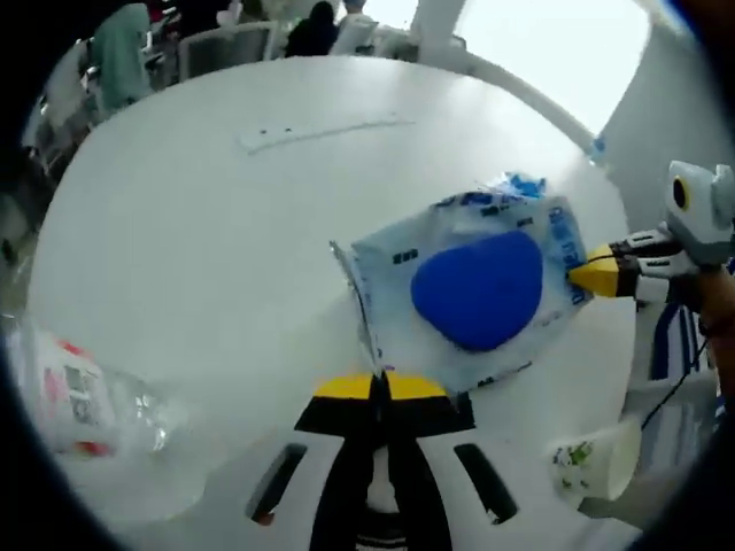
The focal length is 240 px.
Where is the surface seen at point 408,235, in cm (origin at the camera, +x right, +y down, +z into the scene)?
(1.9, -2.1, 15.0)

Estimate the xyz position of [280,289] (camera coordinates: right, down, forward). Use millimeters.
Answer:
(-67, 13, 160)

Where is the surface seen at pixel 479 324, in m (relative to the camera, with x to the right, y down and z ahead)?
(0.066, 0.035, 0.146)

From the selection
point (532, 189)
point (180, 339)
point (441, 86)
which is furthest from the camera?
point (441, 86)

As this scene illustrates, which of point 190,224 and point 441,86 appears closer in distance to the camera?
point 190,224

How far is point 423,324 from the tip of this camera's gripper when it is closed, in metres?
0.044

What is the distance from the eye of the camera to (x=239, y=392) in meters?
0.118

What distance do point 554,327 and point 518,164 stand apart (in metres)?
0.374

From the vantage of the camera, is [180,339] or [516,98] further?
[516,98]

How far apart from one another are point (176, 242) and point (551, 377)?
35.7cm

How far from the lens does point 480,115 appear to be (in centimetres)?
52.8

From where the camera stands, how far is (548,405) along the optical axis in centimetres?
15.3

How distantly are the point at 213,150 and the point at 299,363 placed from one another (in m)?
0.269

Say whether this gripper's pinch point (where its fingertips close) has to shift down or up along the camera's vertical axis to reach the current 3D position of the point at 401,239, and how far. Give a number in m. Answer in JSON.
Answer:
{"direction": "up", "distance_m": 0.070}

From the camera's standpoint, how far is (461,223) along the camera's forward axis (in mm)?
160

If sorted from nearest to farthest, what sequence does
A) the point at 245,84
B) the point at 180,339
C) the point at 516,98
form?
the point at 180,339
the point at 245,84
the point at 516,98

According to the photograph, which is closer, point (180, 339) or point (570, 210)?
point (180, 339)

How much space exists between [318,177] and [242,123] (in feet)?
0.600

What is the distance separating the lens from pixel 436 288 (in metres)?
0.148

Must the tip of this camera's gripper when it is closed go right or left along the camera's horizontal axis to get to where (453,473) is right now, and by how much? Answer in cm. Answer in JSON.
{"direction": "right", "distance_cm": 2.2}

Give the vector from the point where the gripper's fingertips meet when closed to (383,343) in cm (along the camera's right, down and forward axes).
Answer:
(0.6, -1.0, 0.7)

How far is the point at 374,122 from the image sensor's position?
0.325 m

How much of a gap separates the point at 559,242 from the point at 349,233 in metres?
0.178

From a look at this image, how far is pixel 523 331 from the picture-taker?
154 mm

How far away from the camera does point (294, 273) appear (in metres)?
0.169

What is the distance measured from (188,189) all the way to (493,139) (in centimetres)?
54.8

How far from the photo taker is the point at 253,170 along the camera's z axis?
0.215 meters
